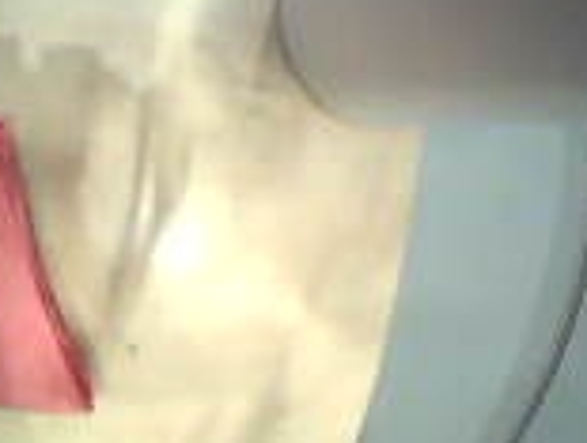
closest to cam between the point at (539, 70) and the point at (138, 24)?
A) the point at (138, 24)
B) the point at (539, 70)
B) the point at (539, 70)
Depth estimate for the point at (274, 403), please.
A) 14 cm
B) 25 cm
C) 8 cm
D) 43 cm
B) 25 cm
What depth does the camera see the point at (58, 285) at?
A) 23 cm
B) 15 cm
B) 15 cm
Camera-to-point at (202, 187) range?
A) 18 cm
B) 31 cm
A) 18 cm
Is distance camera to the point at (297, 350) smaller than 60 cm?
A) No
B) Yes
B) Yes
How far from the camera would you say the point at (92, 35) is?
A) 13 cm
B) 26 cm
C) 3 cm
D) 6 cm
A) 13 cm
